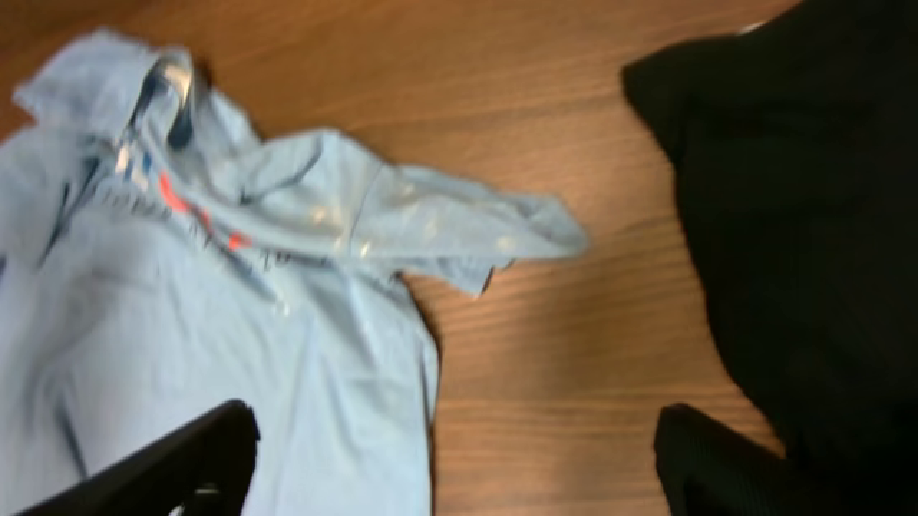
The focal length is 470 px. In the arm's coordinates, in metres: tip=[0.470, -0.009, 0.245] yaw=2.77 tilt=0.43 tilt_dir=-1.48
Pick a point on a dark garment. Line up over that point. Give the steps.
Dark garment: pixel (776, 106)
Going straight down, the gripper lands at: (526, 290)
Offset right in the picture ≈ 0.152 m
Offset up in the picture ≈ 0.119 m
Picture right, in the arm's axes = (cos(yaw), sin(yaw)) = (cos(2.77), sin(2.77)) = (-0.932, 0.363)
Picture up, in the arm's axes = (-sin(yaw), cos(yaw)) = (-0.363, -0.932)
Move = offset right * picture right + offset up * picture up = 0.152 * (-0.932, 0.363) + 0.119 * (-0.363, -0.932) = (-0.185, -0.056) m
Target = tip + move = (0.470, -0.009) + (-0.185, -0.056) = (0.285, -0.065) m
Distance to move = sqrt((-0.185)^2 + (-0.056)^2) = 0.193 m
Lined up before moving (within 0.02 m)? 0.193 >= 0.02, so no
